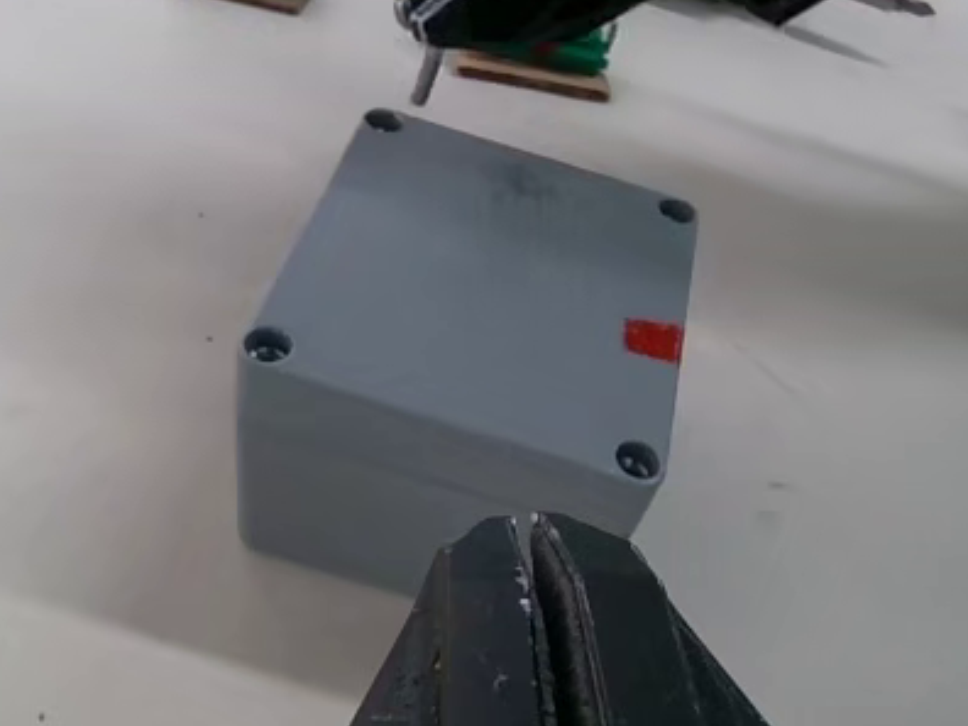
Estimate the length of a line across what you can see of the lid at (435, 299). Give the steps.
True size ~ 6.8 cm
Opposite edges: (292, 256), (678, 373)
Size in pixels = sqrt((678 - 292)**2 + (373 - 256)**2) = 403 px
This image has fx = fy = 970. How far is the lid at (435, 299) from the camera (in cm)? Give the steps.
Depth = focal length * true size / size in pixels = 970 * 6.8 / 403 = 16.4 cm
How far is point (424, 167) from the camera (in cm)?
18.5
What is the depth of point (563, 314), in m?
0.168
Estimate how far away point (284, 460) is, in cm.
16.5
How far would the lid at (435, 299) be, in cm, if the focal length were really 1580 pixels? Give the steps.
Depth = focal length * true size / size in pixels = 1580 * 6.8 / 403 = 26.7 cm
